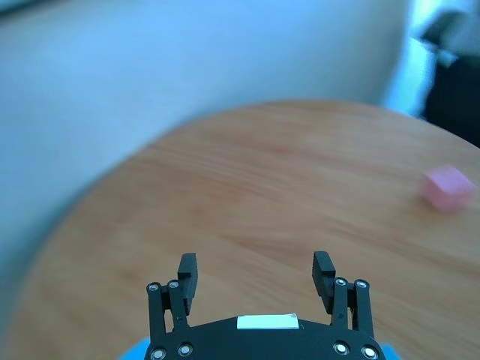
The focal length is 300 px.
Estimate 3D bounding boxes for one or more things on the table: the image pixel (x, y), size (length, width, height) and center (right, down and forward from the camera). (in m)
pink cube: [445, 187]; [0.039, 0.032, 0.031]; [0.220, 0.011, 0.315] m

